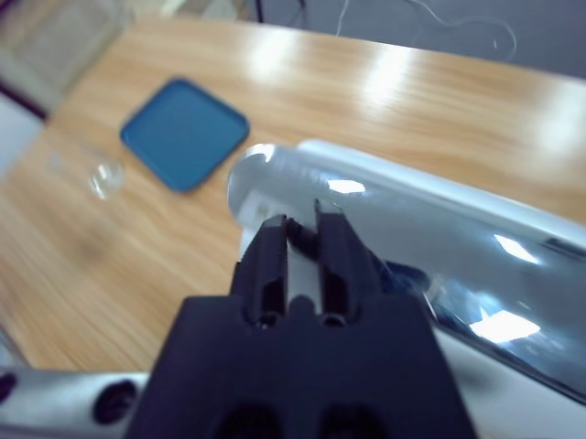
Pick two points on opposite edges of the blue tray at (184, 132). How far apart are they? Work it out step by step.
Real size ≈ 16.6 cm
Opposite edges: (149, 166), (217, 99)
Apparent size = sqrt((217 - 149)^2 + (166 - 99)^2) = 95 px
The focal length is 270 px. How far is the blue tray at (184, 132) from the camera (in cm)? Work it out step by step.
Distance from the camera = focal length * real size / apparent size = 270 * 16.6 / 95 = 47.2 cm
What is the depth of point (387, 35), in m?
1.473
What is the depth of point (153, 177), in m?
0.453
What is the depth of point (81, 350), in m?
0.369
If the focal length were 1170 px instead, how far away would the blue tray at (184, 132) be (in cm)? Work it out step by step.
Distance from the camera = focal length * real size / apparent size = 1170 * 16.6 / 95 = 204.4 cm
